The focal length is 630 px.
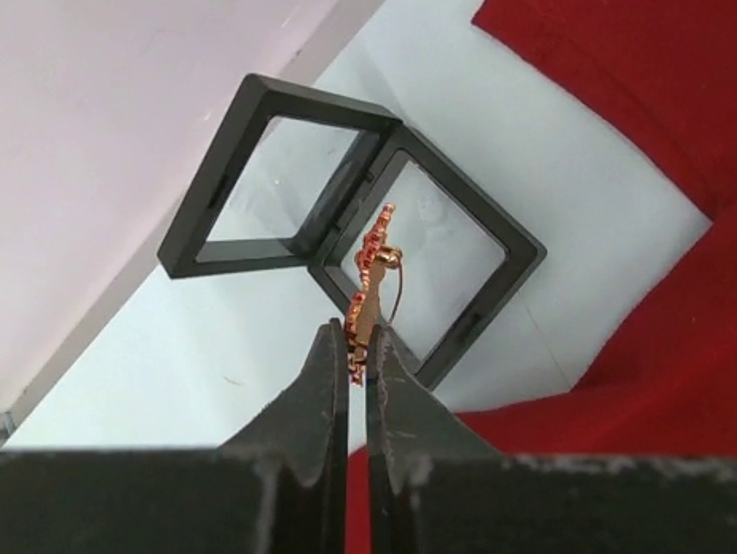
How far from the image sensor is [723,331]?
15.3 cm

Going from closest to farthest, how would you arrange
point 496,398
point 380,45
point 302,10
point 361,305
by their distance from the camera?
point 361,305 < point 496,398 < point 380,45 < point 302,10

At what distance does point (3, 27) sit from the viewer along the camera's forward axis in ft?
0.647

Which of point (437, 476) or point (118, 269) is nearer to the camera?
point (437, 476)

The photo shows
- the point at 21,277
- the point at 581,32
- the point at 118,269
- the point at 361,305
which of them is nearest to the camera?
the point at 361,305

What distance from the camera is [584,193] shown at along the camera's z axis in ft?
0.596

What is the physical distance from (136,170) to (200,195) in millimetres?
128

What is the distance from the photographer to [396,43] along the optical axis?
0.734 ft

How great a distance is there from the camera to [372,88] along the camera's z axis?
0.753 ft

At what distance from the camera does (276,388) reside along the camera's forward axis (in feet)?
0.851

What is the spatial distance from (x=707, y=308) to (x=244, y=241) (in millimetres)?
149

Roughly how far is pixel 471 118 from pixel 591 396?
0.315 ft

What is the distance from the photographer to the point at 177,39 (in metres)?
0.239

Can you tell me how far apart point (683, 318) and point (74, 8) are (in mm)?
210

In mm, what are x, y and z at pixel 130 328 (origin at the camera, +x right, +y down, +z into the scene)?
(-125, 27, 326)

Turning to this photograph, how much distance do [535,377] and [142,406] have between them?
0.215 m

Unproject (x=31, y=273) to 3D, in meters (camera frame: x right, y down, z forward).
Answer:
(-0.177, -0.002, 0.325)

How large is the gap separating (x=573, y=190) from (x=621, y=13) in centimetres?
5.0

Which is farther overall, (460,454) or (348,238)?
(348,238)

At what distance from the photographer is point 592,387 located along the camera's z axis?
17.6 cm

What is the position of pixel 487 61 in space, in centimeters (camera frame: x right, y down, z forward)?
(3.9, -7.1, 20.2)

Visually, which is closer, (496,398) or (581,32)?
(581,32)

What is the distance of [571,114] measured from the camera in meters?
0.184
